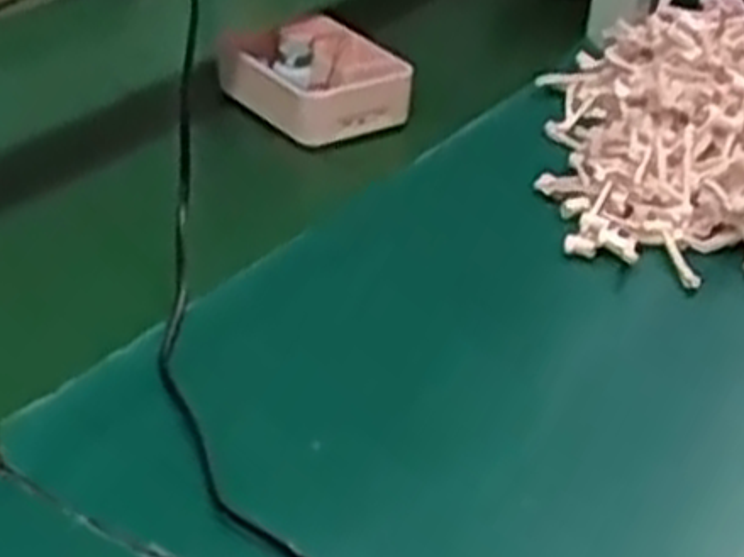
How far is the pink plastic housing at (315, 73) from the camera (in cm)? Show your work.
Opposite edges: (219, 80), (412, 80)
Real span ≈ 14.2 cm
Apparent span = 412 - 219 = 193 px
Focal length ≈ 1300 px
Distance from the camera = focal length · real span / apparent span = 1300 · 14.2 / 193 = 95.6 cm
